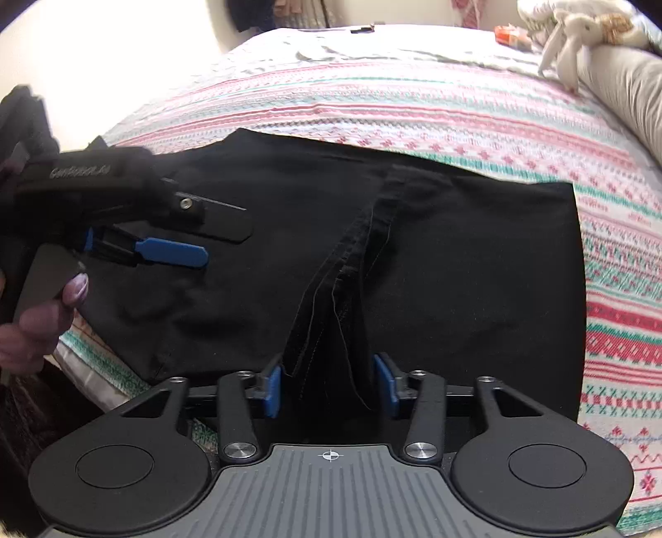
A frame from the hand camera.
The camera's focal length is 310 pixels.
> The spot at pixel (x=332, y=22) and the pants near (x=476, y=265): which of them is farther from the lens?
The spot at pixel (x=332, y=22), by depth.
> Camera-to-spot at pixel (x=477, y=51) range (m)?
Close to 0.606 m.
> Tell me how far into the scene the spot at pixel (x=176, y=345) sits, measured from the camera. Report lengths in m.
0.168 m or so.
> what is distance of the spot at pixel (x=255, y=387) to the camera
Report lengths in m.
Looks like 0.095 m.
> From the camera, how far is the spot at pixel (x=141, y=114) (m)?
0.746 m, roughly.
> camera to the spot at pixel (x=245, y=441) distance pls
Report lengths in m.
Roughly 0.060 m from the viewpoint.
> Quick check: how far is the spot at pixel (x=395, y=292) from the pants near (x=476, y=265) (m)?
~0.060 m
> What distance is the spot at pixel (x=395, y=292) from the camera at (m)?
Approximately 0.190 m.
